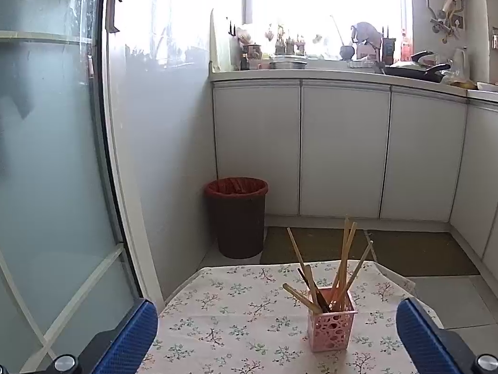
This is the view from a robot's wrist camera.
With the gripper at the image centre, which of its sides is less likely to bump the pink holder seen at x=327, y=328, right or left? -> Left.
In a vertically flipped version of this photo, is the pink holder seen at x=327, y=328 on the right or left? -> Right.
